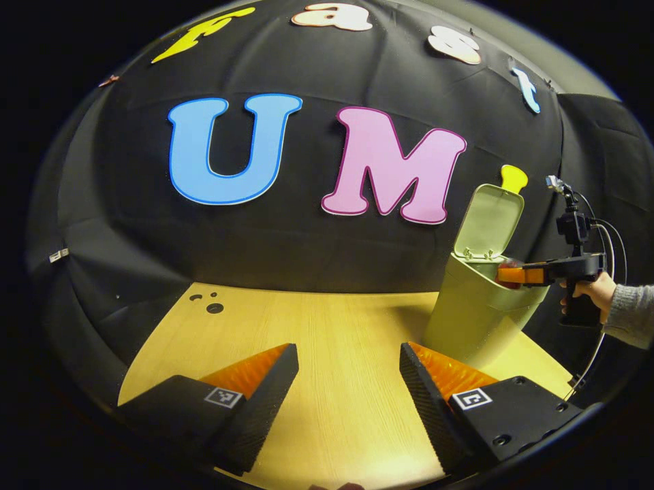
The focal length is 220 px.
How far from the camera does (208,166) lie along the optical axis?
40.3cm

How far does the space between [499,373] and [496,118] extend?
0.795 m

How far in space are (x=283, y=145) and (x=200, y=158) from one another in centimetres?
19.2

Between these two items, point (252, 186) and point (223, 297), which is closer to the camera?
point (252, 186)

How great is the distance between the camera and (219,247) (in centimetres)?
55.2

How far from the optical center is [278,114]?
0.375 meters

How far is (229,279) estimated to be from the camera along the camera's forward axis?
62.9cm

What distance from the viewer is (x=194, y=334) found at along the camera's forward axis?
450 mm

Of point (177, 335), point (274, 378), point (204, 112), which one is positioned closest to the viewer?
point (274, 378)

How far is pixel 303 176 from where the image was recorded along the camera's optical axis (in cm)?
46.2

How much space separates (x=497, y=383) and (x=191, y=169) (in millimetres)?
583

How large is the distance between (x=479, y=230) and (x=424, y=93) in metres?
0.414

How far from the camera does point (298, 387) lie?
34.6 centimetres

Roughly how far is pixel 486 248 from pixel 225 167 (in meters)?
0.644

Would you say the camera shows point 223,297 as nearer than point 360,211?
No

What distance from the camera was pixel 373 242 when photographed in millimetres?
578

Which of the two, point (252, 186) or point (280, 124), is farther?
point (252, 186)

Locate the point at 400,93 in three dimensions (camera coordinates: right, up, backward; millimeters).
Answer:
(162, 413, -377)

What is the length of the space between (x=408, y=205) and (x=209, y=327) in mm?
635

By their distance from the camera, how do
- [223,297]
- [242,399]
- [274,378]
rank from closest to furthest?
[242,399]
[274,378]
[223,297]

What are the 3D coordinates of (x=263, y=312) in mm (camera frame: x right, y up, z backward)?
(-186, -217, -583)

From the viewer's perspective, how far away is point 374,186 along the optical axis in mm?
484

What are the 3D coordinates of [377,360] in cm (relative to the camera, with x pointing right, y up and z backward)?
(11.1, -30.1, -42.6)
